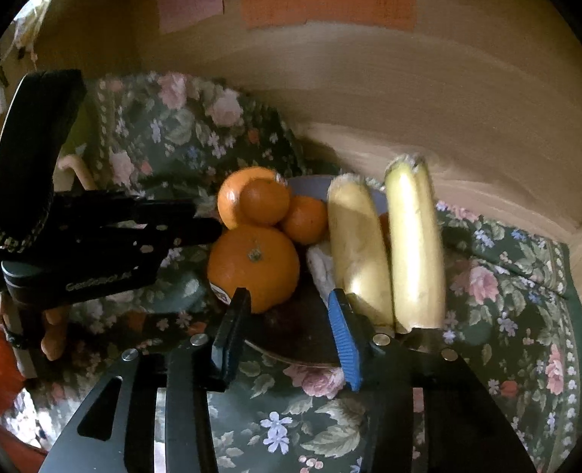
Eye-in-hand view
Operator: What's the range from the camera to the plate @ x=295, y=348? Measure in cm.
Robot: 14.1
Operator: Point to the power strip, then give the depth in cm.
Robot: no power strip in view
